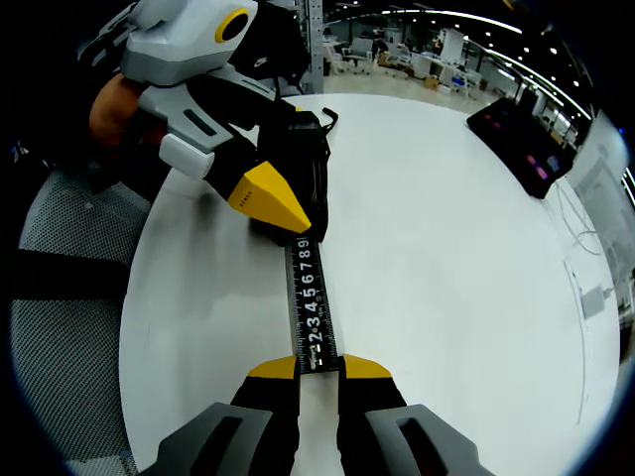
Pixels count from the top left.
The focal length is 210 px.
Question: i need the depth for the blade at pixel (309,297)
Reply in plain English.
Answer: The distance between the lens and the blade at pixel (309,297) is 12.6cm.

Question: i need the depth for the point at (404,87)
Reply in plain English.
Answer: The distance between the lens and the point at (404,87) is 219.7cm.

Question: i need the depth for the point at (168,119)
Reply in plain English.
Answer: The distance between the lens and the point at (168,119) is 7.9cm.

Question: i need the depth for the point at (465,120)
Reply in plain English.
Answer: The distance between the lens and the point at (465,120) is 31.3cm.

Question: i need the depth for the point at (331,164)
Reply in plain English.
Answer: The distance between the lens and the point at (331,164) is 22.4cm.

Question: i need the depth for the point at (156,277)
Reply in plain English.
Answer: The distance between the lens and the point at (156,277) is 16.3cm.

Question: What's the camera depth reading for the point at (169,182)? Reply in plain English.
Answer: The range from the camera to the point at (169,182) is 23.6cm.

